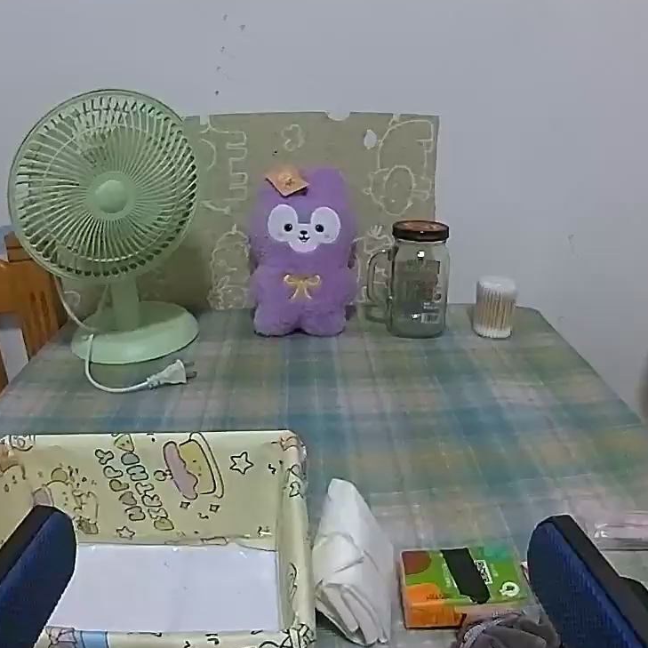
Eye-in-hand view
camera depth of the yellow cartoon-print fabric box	13 in
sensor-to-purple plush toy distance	26 in
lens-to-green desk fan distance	20 in
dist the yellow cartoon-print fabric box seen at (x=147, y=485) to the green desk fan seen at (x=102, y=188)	13 in
